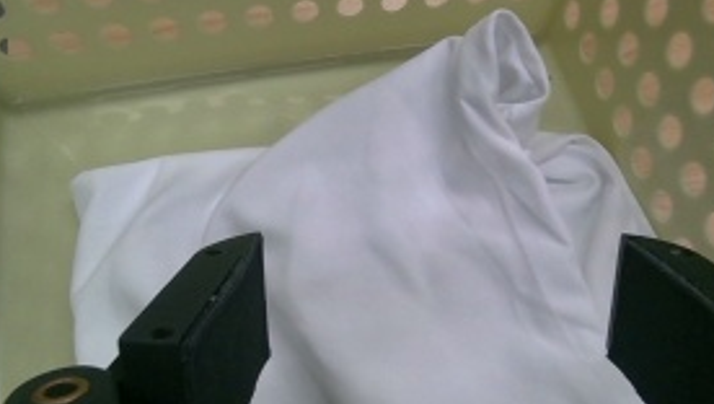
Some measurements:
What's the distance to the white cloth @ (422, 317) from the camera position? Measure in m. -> 0.137 m
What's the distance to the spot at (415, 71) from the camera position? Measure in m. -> 0.159 m
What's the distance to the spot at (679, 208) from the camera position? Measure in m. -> 0.150 m
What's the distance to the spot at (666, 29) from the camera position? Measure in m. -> 0.149 m
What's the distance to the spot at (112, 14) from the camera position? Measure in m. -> 0.177 m
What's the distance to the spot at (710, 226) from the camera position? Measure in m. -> 0.139 m
